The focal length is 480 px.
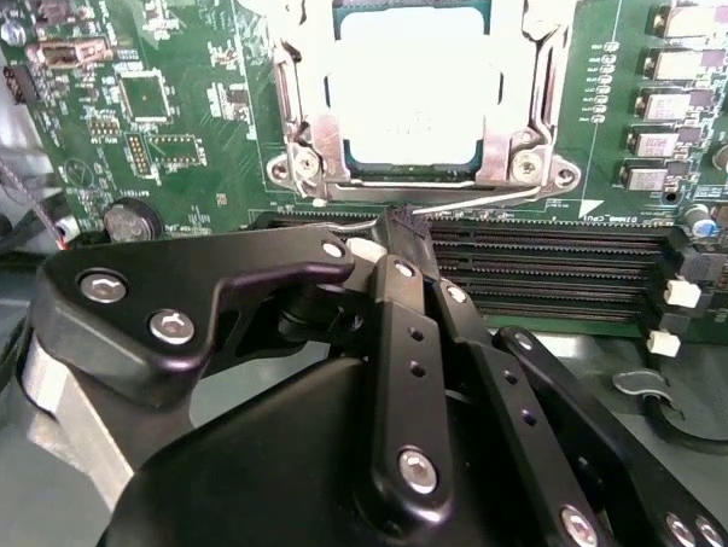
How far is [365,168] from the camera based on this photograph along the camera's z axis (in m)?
0.153

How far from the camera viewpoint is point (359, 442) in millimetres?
71

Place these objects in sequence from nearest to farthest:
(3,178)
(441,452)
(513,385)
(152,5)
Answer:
(441,452)
(513,385)
(152,5)
(3,178)

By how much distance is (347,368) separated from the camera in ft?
0.283

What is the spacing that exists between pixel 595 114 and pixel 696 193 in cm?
4.1

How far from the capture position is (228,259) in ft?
0.307

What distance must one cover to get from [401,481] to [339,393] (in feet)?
0.073

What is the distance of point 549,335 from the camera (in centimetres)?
18.3

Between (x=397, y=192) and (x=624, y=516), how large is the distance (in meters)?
0.108

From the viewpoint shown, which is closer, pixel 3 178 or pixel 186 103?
pixel 186 103

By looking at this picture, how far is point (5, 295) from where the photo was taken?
0.757 ft

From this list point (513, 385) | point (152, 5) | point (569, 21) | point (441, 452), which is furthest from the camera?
point (152, 5)

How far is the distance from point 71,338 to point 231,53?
0.367 ft

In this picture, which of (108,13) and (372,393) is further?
(108,13)

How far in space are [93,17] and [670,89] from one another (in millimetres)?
174

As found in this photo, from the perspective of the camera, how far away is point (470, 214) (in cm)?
16.0

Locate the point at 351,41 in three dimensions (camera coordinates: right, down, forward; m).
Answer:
(-0.003, -0.065, 0.132)

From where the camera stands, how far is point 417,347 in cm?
9.1

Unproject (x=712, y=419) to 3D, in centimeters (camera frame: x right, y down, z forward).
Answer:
(11.1, 4.6, 15.1)

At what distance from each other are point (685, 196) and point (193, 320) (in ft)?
0.479

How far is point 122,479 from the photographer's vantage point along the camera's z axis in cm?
6.3

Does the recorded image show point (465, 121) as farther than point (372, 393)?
Yes

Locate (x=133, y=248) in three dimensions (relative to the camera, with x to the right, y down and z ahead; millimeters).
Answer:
(-41, -4, 84)
